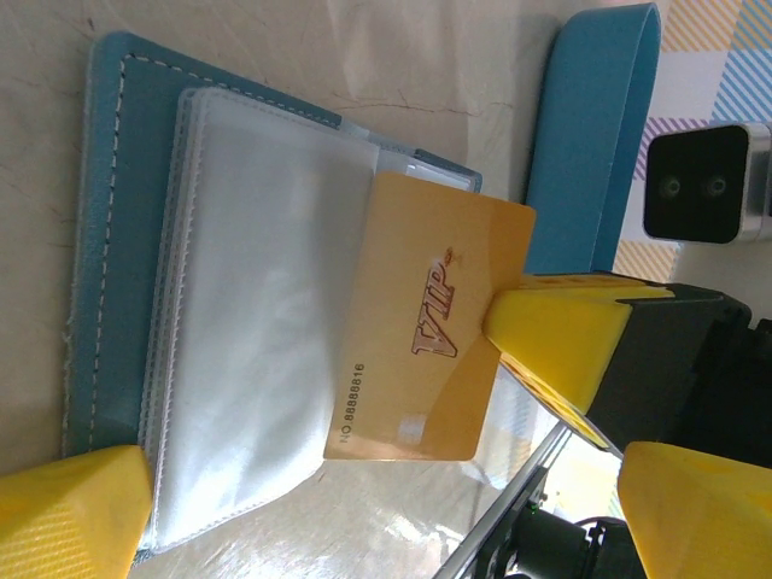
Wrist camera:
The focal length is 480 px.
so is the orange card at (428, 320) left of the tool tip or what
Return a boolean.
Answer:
false
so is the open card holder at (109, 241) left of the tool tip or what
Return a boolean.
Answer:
true
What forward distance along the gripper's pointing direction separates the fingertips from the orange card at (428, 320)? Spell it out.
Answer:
six centimetres
